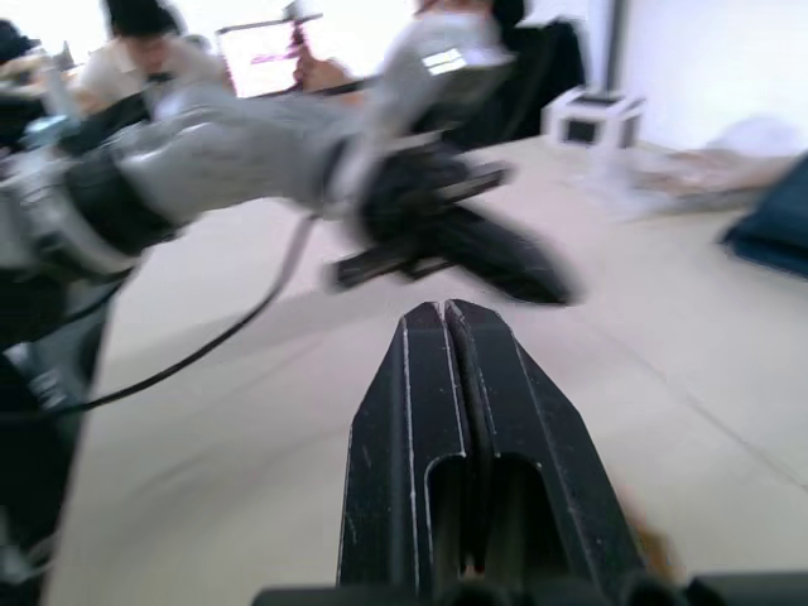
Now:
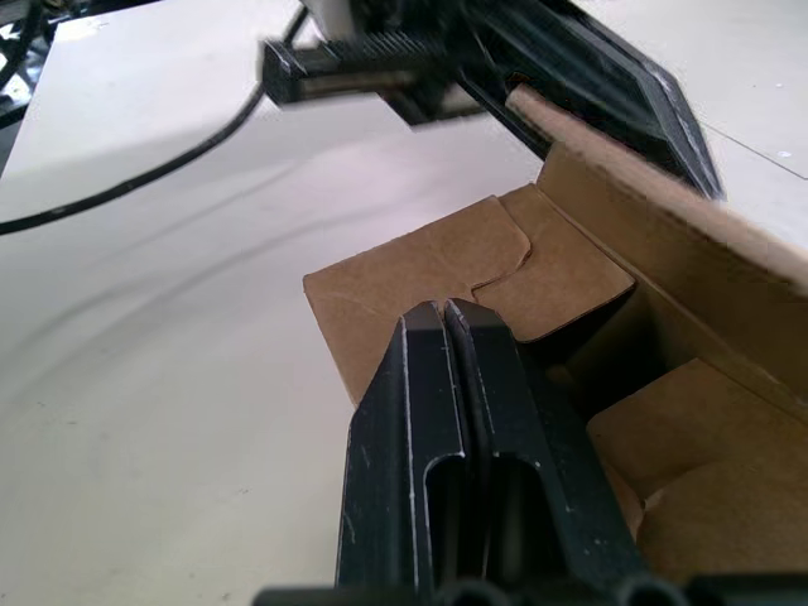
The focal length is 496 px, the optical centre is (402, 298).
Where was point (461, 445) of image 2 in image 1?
on the gripper
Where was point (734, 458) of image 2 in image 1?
out of view
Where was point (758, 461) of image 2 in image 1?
out of view
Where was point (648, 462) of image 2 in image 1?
out of view
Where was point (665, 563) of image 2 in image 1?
on the gripper
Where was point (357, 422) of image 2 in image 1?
on the gripper
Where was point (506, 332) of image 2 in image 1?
on the gripper
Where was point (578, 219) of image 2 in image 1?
hidden
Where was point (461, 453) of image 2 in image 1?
on the gripper
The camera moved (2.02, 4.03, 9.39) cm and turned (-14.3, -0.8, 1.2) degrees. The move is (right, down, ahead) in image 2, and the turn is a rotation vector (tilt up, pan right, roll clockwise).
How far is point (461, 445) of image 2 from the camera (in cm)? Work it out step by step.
Match in image 1: it moves with the camera, so can't triangulate
Depth ~ 6.0 cm
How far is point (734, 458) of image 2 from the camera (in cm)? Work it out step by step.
Match in image 1: out of view, so can't triangulate
Depth ~ 8.1 cm
